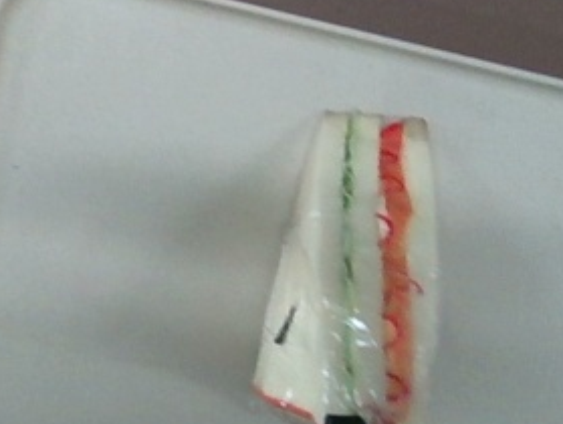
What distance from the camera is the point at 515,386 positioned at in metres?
0.403

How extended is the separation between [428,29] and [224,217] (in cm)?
12.5

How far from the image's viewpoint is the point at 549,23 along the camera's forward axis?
365 millimetres

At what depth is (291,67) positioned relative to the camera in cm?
35.6

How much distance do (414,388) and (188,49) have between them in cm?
17.8

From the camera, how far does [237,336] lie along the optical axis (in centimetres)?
38.4

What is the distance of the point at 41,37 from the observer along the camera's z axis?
0.340 metres

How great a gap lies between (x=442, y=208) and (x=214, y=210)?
0.105 meters

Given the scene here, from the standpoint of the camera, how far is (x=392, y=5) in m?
0.355

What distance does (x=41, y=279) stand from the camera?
36.7 cm

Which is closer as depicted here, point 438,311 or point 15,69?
point 15,69

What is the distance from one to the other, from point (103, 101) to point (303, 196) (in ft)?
0.330

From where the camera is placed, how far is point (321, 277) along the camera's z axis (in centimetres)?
34.1

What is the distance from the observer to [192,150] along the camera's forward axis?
36.0cm

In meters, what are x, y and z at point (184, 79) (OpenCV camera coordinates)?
(-0.044, -0.060, 0.352)

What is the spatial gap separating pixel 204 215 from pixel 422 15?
13.3 cm

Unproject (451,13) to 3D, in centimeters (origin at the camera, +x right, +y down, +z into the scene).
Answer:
(7.4, -8.9, 35.9)

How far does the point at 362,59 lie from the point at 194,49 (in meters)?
0.075

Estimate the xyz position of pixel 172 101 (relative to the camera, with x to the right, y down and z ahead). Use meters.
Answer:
(-0.050, -0.050, 0.354)

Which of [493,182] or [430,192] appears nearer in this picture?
[430,192]

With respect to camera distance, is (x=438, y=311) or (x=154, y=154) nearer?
(x=154, y=154)
